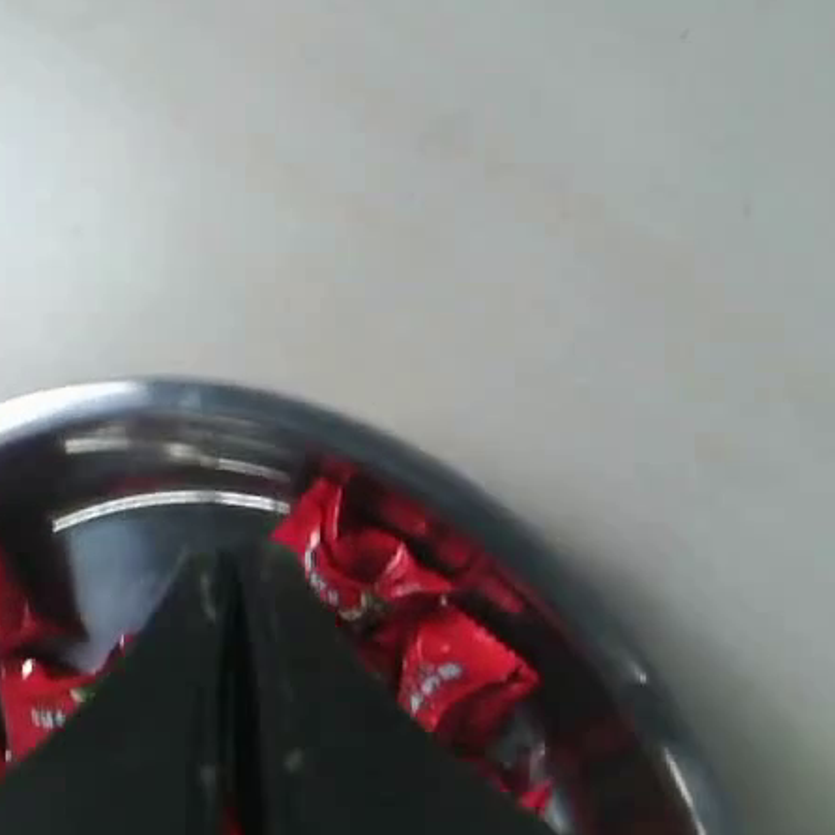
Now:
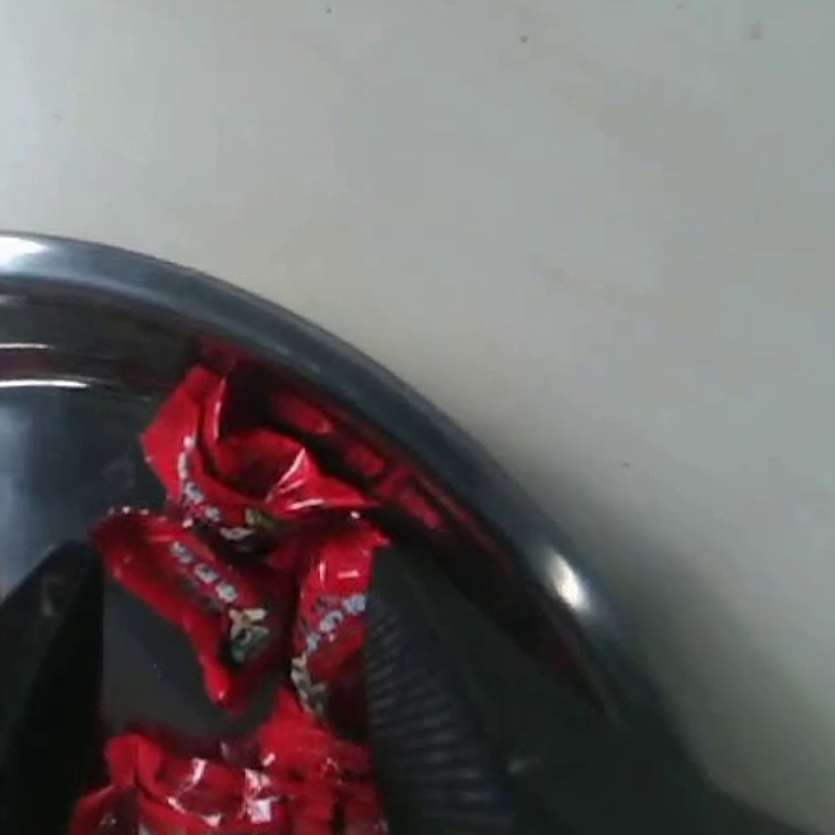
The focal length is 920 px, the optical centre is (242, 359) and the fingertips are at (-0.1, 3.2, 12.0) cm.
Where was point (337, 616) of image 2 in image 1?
[435, 681]
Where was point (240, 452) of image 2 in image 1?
[354, 548]
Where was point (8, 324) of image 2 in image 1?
[169, 450]
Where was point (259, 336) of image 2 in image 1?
[365, 453]
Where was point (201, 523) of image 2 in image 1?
[323, 607]
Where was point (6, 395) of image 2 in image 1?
[161, 508]
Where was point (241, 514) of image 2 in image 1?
[356, 598]
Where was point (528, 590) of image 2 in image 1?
[589, 665]
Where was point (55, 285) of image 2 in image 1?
[205, 417]
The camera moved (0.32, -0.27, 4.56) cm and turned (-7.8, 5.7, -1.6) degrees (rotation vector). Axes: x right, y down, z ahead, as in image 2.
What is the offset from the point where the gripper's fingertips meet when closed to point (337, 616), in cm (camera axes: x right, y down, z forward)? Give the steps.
Same point in image 1: (435, 681)
Lens distortion: small
With the camera's turn undone = (435, 681) rotated by (7.8, -5.7, 1.6) degrees = (329, 546)
Shift in y = 546 - 616 = -70 px
Pixels from centre = 546 - 359 = 187 px
Depth = (focal length · move down - pixels from centre · move ahead) / shift = (920 · (-0.27) - 187 · 4.56) / (-70) = (-248.4 - 852.72) / (-70) = -1101.12 / (-70) = 15.7 cm
Right of the camera = (x - centre x) · depth / focal length = (337 - 242) · 15.7 / 920 = 1.6 cm
Down from the camera = (y - centre y) · depth / focal length = (616 - 359) · 15.7 / 920 = 4.4 cm
Offset = (right, down, depth) - fingertips = (1.6, 4.4, 15.7) - (-0.1, 3.2, 12.0) = (1.7, 1.2, 3.7) cm
Between the fingers? no
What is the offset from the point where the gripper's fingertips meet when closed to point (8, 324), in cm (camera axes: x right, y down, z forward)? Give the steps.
Same point in image 1: (169, 450)
Lens distortion: small
With the camera's turn undone = (169, 450) rotated by (7.8, -5.7, 1.6) degrees = (75, 321)
Shift in x = 75 - 8 = 67 px
Pixels from centre = 75 - 242 = -167 px
Depth = (focal length · move right - pixels from centre · move ahead) / shift = (920 · 0.32 - (-167) · 4.56) / 67 = (294.4 - (-761.52)) / 67 = 1055.92 / 67 = 15.8 cm
Right of the camera = (x - centre x) · depth / focal length = (8 - 242) · 15.8 / 920 = -4.0 cm
Down from the camera = (y - centre y) · depth / focal length = (324 - 359) · 15.8 / 920 = -0.6 cm
Offset = (right, down, depth) - fingertips = (-4.0, -0.6, 15.8) - (-0.1, 3.2, 12.0) = (-3.9, -3.8, 3.8) cm
Between the fingers? no
